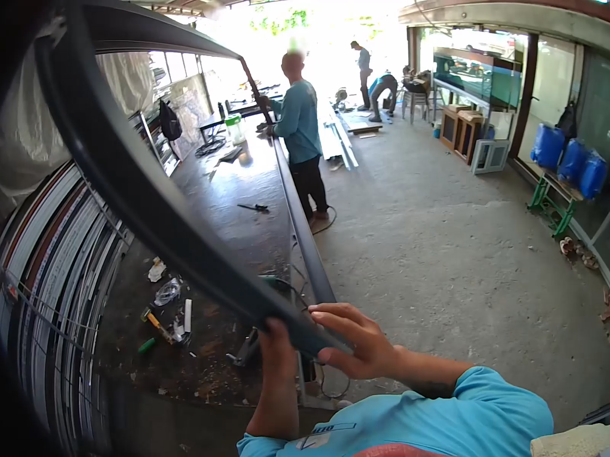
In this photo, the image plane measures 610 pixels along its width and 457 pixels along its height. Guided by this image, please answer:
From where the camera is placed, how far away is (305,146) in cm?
154.6

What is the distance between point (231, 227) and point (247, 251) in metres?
0.241

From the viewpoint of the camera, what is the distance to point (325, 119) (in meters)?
3.970

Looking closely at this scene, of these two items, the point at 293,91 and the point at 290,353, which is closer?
the point at 290,353

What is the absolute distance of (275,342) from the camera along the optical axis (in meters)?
0.266

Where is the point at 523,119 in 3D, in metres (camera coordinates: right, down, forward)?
(2.742, -1.448, 1.782)

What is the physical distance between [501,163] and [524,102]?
945 mm

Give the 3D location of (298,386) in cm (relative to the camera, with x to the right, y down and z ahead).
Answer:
(-4.0, 46.7, 58.8)

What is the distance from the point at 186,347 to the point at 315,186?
1.560 meters

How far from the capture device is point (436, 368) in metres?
0.275

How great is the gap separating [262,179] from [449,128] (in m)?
2.661

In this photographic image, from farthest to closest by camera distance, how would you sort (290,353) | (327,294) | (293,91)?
1. (293,91)
2. (327,294)
3. (290,353)

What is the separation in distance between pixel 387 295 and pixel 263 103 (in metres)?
1.676

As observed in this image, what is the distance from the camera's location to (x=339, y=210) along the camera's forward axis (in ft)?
7.334

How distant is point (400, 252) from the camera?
69.49 inches

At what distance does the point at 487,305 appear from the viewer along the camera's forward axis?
4.076ft

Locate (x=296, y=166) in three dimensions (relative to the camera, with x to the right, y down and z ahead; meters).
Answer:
(-0.068, -0.454, 1.700)

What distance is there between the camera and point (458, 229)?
5.807ft

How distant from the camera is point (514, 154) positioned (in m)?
2.237

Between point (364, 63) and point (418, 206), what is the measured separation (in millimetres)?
3457

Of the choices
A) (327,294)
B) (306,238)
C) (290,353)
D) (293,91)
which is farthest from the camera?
(293,91)
